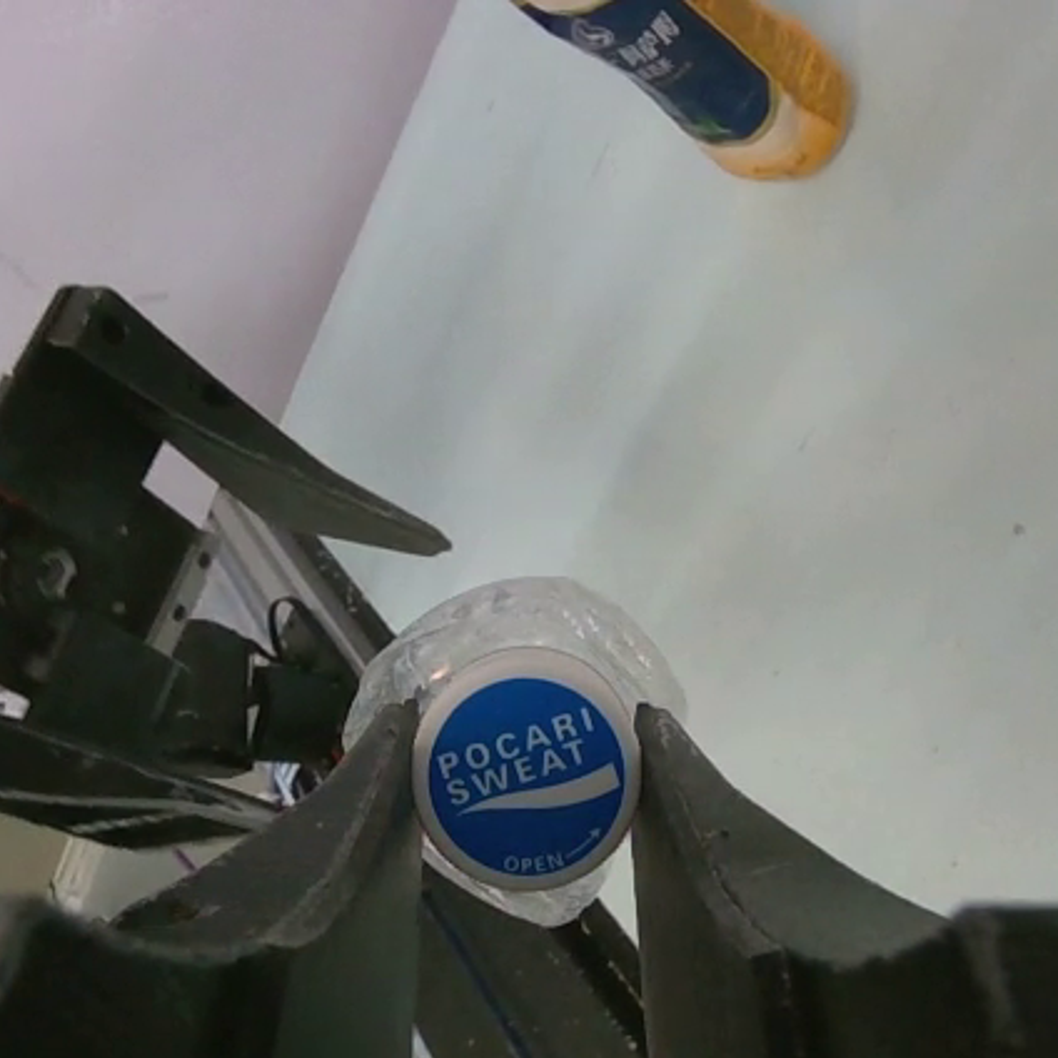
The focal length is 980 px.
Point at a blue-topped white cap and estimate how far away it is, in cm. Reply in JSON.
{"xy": [527, 774], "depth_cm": 10.9}
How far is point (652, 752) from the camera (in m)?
0.125
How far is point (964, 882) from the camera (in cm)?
35.7
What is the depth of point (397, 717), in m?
0.137
